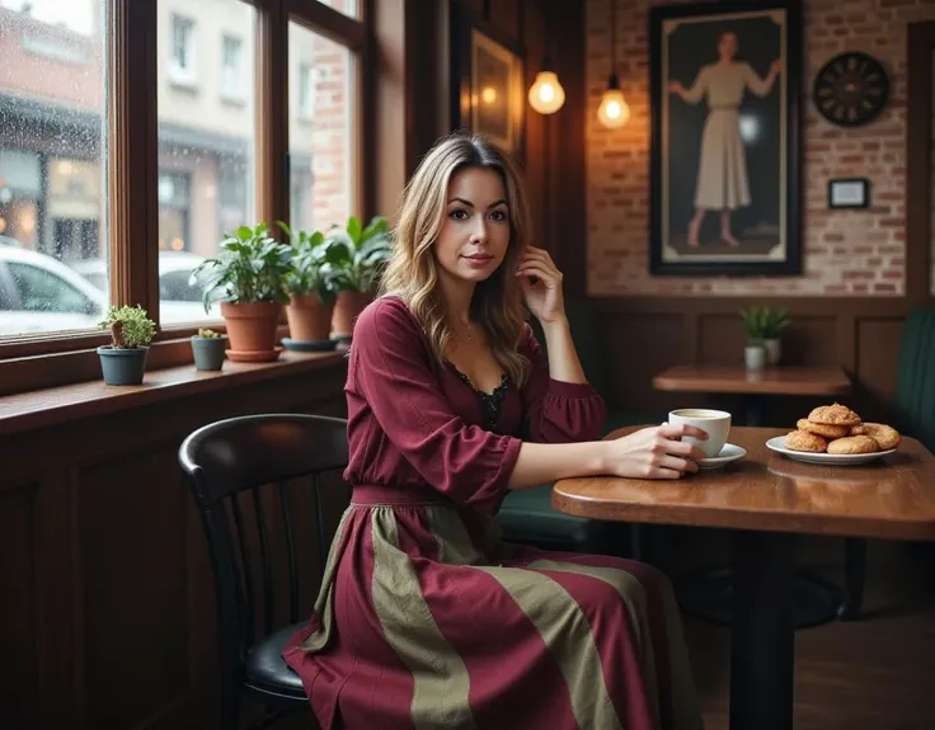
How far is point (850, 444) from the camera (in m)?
1.93
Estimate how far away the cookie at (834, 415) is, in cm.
199.8
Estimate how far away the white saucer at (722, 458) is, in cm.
193.5
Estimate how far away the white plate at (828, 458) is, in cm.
193.8
